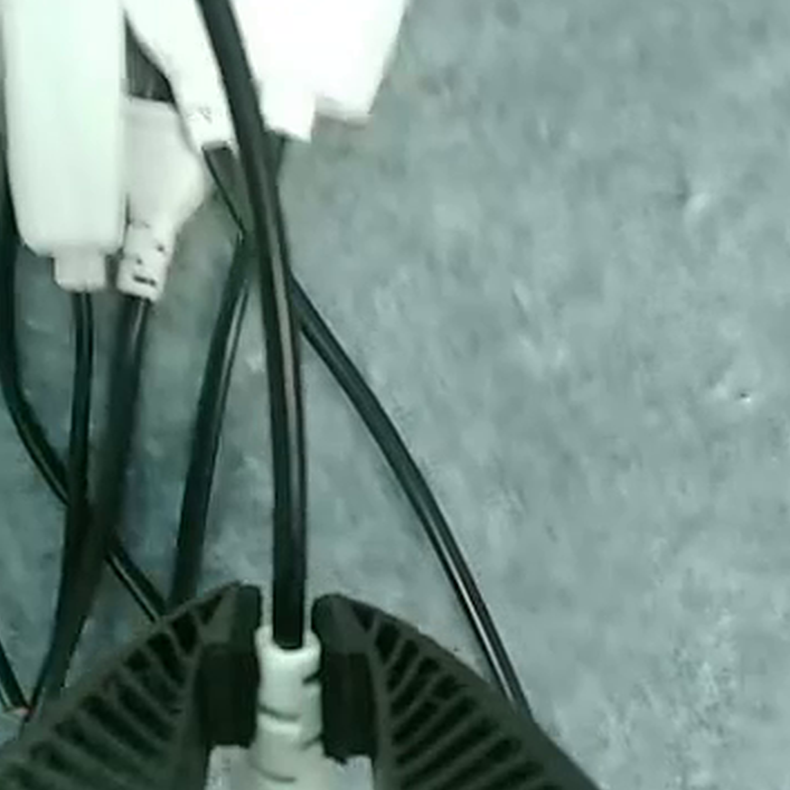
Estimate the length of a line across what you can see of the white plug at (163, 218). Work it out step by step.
True size: about 3.7 cm
Endpoints: (159, 297), (170, 107)
Apparent size = sqrt((170 - 159)^2 + (297 - 107)^2) = 190 px
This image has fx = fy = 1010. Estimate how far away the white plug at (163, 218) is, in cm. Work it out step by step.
Depth = focal length * true size / apparent size = 1010 * 3.7 / 190 = 19.7 cm
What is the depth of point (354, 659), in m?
0.116
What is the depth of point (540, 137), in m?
0.192
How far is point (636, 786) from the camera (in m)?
0.185
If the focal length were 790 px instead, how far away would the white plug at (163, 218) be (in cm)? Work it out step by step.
Depth = focal length * true size / apparent size = 790 * 3.7 / 190 = 15.4 cm
